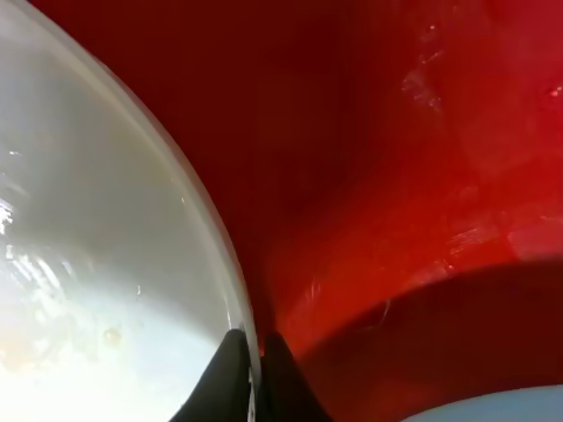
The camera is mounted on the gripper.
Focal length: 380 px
- greater camera distance (the point at column 278, row 94, the point at column 17, row 247): the point at column 17, row 247
- Euclidean distance the point at column 395, row 209 to the point at column 354, row 188: 1.0cm
- the point at column 22, row 90 depth: 8.3cm
- sensor-to-point at column 229, row 215 distance: 8.8cm
- the point at column 354, row 188 distance to camera: 8.2cm
- depth at the point at column 5, row 72: 8.2cm
- spatial distance the point at column 278, row 94 to the point at column 17, row 247: 8.2cm
- the point at column 22, row 90 to the point at column 5, row 72 dist: 0.6cm
